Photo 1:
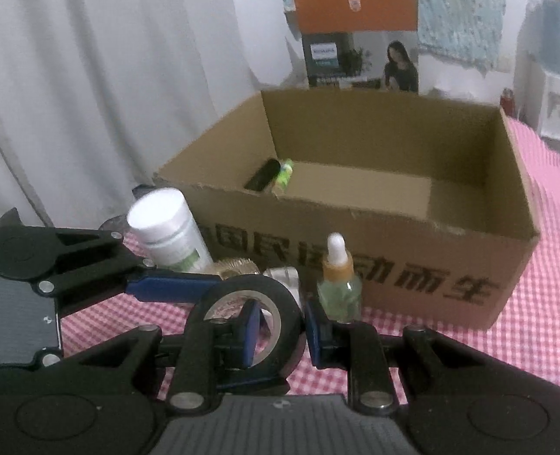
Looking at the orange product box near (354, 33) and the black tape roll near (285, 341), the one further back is the orange product box.
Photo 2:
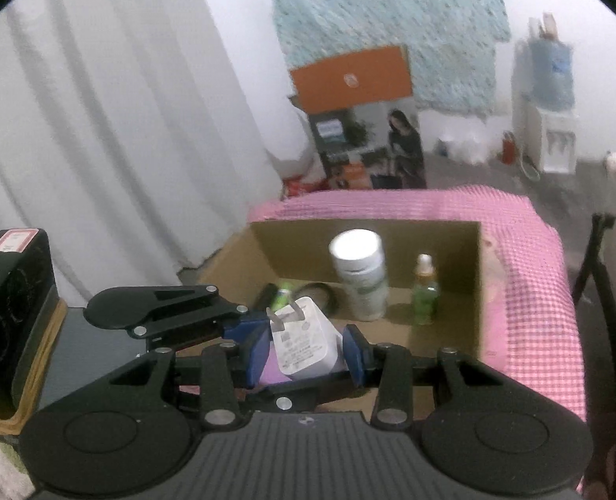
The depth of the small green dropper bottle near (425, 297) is 30 centimeters.
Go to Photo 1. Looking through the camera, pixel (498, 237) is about 16 centimeters away.
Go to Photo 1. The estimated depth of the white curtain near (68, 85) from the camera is 94 centimeters.
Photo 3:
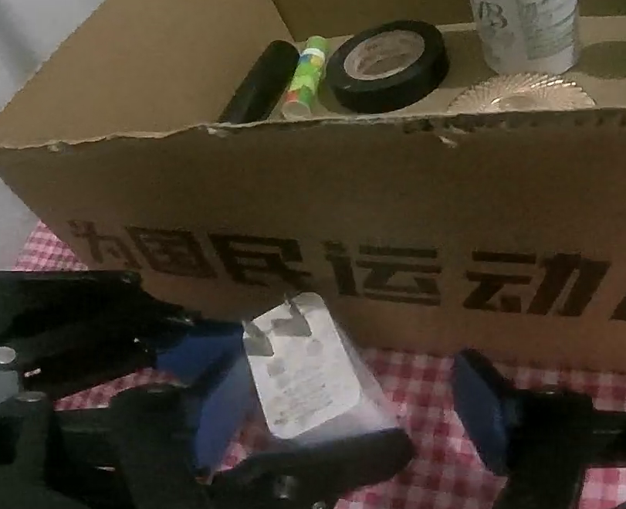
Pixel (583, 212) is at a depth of 11 centimeters.
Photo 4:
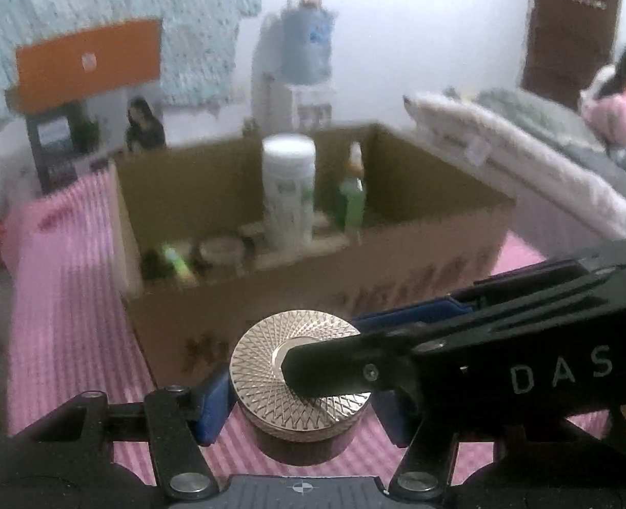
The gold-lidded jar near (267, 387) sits 12 centimeters from the camera.
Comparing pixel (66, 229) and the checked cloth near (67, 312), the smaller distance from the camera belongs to the checked cloth near (67, 312).
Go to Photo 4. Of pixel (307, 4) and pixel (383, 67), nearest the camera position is pixel (307, 4).
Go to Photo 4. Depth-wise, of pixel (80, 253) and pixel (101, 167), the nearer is pixel (80, 253).
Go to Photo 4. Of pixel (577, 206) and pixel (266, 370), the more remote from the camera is pixel (577, 206).
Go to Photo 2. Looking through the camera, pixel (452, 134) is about 154 centimeters away.
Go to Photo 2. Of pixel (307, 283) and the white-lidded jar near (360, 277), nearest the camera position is the white-lidded jar near (360, 277).
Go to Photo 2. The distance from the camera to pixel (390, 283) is 39 centimeters.
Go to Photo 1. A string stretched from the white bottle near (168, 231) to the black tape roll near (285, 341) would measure 15 centimeters.
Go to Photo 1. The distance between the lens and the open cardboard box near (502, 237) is 16 centimeters.
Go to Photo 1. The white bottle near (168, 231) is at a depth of 24 centimeters.
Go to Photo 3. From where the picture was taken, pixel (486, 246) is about 13 centimeters away.
